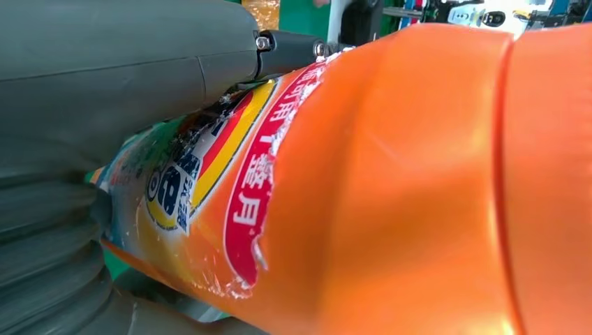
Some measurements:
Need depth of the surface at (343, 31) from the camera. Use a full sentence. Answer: From where the picture was taken, the surface at (343, 31) is about 936 millimetres away.
